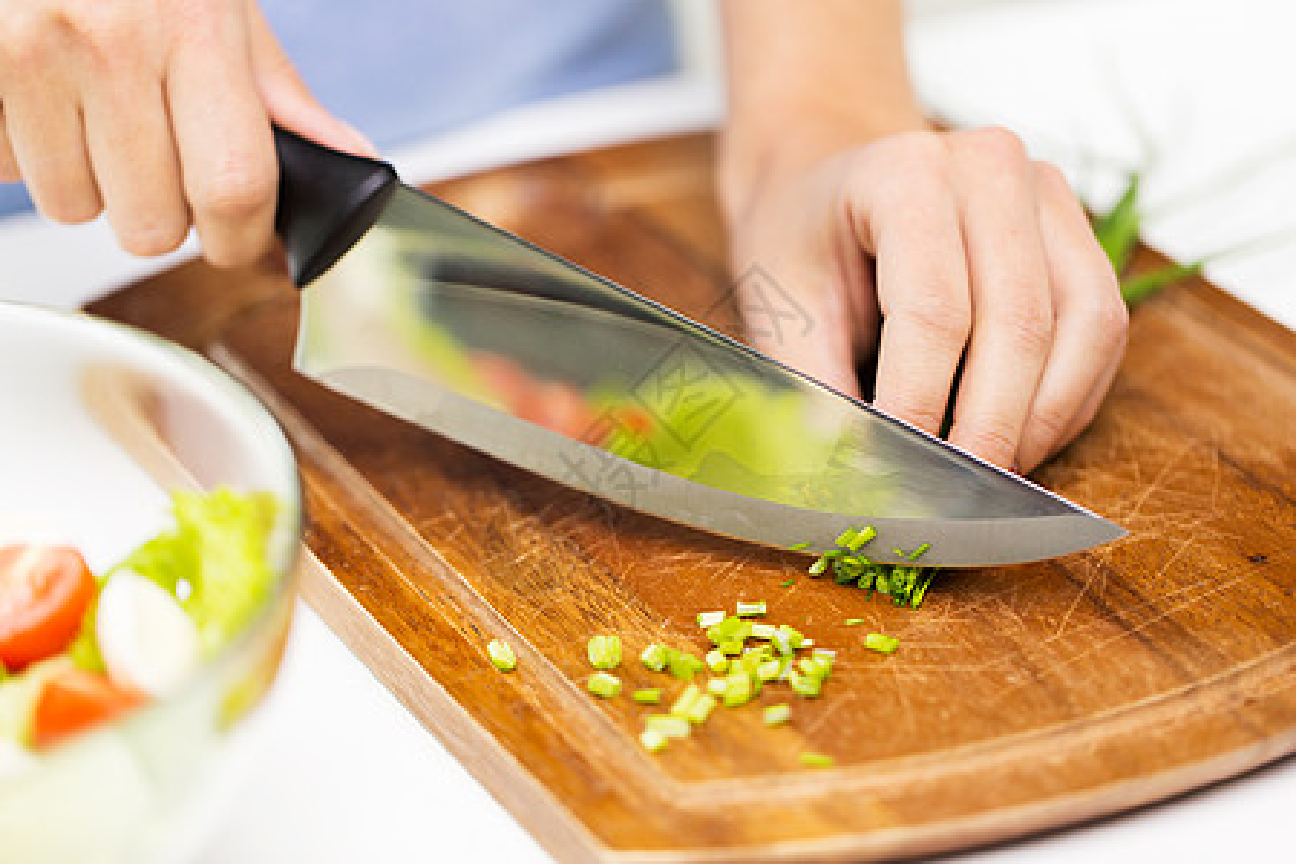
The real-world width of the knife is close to 50mm.
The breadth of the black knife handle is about 26mm.
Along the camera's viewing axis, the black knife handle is 557mm out.
